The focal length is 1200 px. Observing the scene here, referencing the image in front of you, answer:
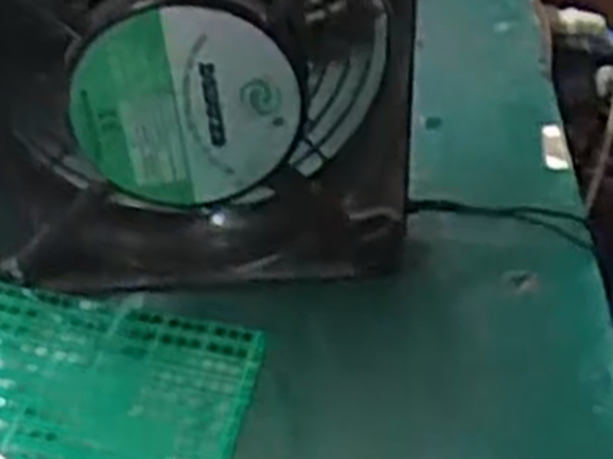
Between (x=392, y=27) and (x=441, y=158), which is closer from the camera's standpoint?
(x=392, y=27)

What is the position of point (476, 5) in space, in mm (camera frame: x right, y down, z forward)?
(71, -93, 503)

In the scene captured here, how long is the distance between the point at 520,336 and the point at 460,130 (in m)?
0.117

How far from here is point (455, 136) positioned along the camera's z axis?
0.420 m

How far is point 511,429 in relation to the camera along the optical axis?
30.0 cm

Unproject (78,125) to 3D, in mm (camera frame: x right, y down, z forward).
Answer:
(-60, -27, 314)

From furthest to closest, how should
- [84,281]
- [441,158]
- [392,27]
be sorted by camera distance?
[441,158], [84,281], [392,27]

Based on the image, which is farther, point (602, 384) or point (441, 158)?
point (441, 158)

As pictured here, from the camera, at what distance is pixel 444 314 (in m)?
0.333

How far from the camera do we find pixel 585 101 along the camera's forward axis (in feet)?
2.171

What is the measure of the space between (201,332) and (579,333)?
0.338 feet

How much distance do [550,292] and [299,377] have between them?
0.079 meters

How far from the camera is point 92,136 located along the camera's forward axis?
31.5 centimetres

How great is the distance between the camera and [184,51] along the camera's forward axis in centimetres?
30.1

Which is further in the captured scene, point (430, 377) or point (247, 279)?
point (247, 279)

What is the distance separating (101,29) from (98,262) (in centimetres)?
7.9

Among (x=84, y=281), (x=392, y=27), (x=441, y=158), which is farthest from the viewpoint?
(x=441, y=158)

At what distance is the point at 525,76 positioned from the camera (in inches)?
17.56

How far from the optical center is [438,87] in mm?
440

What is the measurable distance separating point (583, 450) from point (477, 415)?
0.027m

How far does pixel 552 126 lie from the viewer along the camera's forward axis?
414 mm

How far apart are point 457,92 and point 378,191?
0.362ft

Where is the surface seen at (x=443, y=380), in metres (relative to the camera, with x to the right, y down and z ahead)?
(0.035, 0.039, 0.314)
